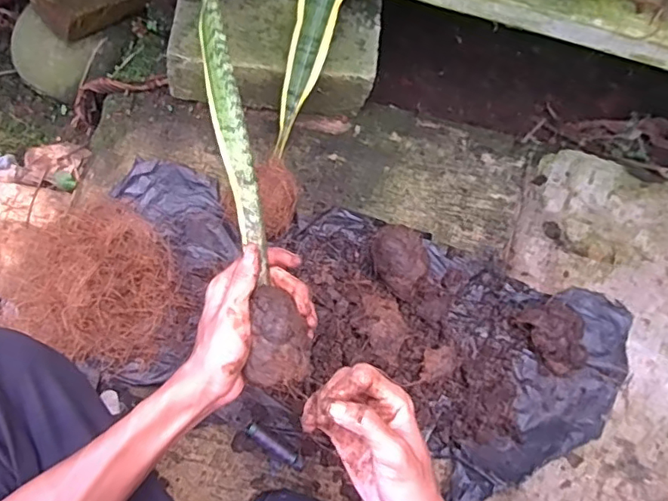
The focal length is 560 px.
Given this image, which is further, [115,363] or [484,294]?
[484,294]

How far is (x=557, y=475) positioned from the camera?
2.141ft

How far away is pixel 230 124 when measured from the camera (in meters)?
0.446

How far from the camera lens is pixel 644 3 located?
2.271 ft

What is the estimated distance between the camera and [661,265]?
0.763m

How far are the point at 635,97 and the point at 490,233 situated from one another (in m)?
0.419

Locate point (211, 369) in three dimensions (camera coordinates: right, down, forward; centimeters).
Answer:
(-9.1, 8.7, 40.0)

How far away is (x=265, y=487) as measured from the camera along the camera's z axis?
60.4cm

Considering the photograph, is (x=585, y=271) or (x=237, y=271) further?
(x=585, y=271)

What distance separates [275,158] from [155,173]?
0.522ft

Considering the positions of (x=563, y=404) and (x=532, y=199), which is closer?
(x=563, y=404)

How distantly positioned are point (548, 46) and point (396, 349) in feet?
1.998

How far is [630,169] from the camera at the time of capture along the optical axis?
2.674ft

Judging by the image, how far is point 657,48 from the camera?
682 millimetres

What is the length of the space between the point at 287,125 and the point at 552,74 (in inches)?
21.13

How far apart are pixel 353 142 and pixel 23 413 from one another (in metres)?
0.522

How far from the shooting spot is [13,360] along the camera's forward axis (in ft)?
1.351

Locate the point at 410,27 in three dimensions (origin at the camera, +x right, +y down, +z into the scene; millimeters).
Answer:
(113, -349, 922)

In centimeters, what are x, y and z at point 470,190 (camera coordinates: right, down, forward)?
(16.7, -7.5, 75.3)

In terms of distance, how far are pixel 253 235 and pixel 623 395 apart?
0.499 metres

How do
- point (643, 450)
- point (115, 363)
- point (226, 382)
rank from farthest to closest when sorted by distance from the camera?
point (643, 450)
point (115, 363)
point (226, 382)

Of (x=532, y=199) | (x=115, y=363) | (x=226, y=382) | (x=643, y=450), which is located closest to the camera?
(x=226, y=382)

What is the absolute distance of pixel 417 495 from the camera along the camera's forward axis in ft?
1.268
